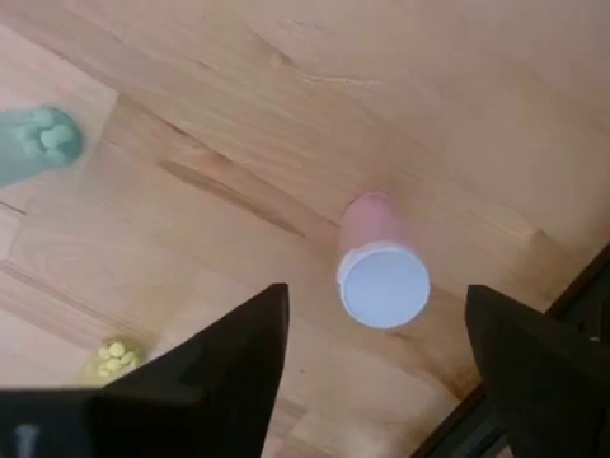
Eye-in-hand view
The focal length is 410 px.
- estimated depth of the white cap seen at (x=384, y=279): 12.2cm
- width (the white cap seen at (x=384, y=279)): 2.6cm
